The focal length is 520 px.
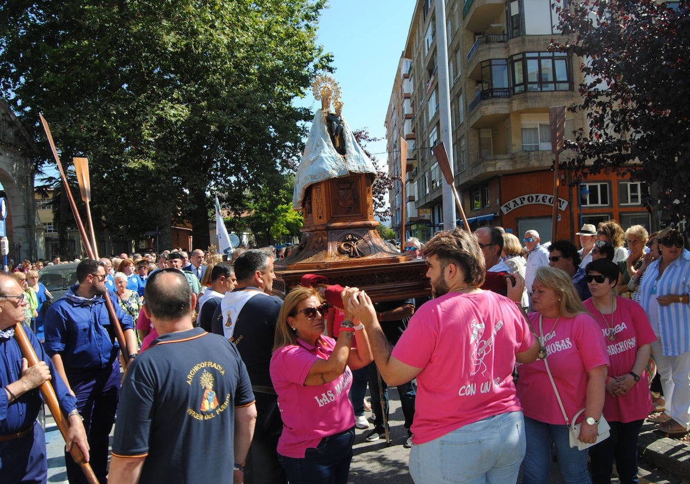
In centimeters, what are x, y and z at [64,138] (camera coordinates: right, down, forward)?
(-889, -328, 1653)

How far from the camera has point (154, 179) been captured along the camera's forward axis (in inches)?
726

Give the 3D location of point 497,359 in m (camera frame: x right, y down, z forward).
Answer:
(0.72, 0.55, 2.46)

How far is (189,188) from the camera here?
20547 mm

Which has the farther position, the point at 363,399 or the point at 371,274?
the point at 363,399

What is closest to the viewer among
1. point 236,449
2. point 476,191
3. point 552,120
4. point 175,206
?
point 236,449

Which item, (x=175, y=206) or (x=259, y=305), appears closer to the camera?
(x=259, y=305)

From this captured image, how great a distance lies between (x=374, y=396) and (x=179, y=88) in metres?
16.7

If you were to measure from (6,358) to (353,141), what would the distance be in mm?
3291

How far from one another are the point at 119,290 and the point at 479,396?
5016 mm

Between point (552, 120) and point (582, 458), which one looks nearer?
point (582, 458)

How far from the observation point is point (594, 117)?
5.44m

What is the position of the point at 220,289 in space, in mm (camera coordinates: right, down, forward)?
(-1118, 424, 4691)

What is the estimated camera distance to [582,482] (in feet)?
9.93

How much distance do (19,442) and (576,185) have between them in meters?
5.55

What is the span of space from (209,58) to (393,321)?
16738 mm

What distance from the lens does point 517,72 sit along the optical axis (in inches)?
941

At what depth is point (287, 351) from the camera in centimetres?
281

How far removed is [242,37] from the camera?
1952 cm

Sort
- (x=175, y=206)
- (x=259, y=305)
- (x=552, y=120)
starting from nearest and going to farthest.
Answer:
(x=259, y=305) < (x=552, y=120) < (x=175, y=206)

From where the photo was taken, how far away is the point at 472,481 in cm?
233

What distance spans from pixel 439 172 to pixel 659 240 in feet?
101

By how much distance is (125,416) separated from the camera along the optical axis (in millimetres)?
2098
